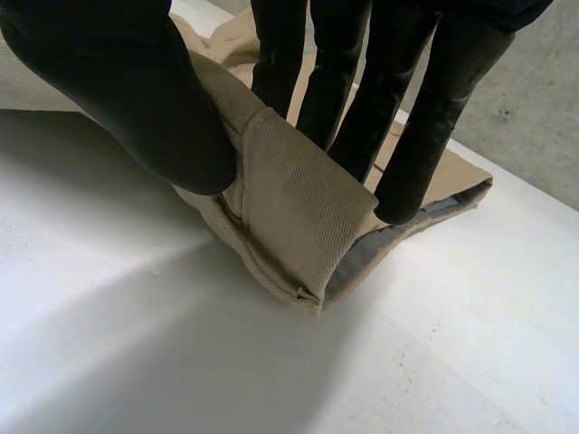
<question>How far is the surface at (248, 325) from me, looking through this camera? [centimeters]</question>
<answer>approximately 14.5 cm</answer>
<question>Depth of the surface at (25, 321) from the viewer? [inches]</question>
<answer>approximately 4.5 in</answer>
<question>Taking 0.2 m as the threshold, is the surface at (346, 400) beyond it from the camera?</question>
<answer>no</answer>
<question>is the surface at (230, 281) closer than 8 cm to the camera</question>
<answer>no</answer>
